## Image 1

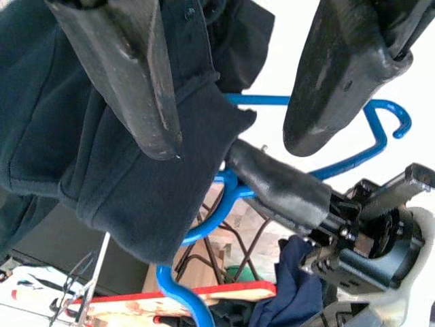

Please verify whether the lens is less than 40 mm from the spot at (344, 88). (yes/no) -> No.
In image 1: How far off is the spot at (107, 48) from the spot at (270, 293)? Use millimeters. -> 795
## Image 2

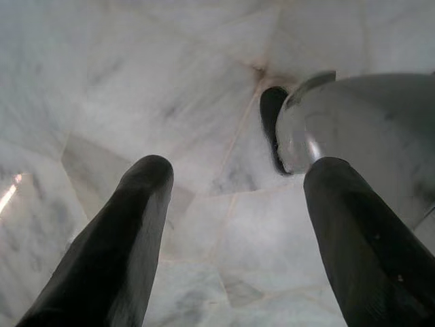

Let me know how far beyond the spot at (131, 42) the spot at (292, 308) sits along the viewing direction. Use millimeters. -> 121
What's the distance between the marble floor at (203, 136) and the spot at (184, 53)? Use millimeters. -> 177
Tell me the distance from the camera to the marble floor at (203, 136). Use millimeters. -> 599
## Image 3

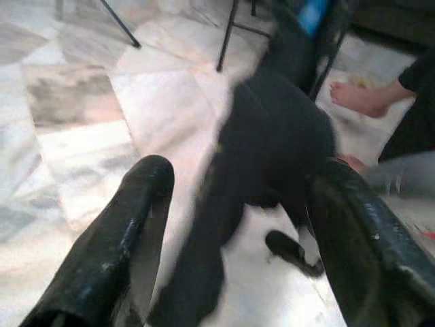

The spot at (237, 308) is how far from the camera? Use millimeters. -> 712
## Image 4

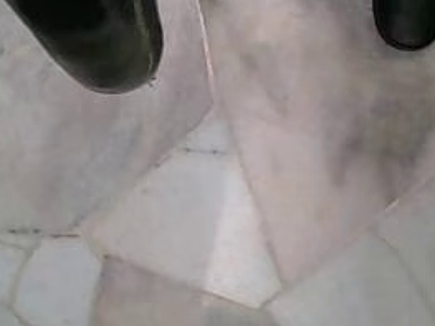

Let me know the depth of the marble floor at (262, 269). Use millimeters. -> 620
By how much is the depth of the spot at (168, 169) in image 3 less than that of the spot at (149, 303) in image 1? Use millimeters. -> 747
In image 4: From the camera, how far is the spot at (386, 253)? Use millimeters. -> 601
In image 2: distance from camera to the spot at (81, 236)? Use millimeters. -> 67
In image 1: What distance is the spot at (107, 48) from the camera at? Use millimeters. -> 55
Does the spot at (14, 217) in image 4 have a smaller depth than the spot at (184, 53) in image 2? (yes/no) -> No.
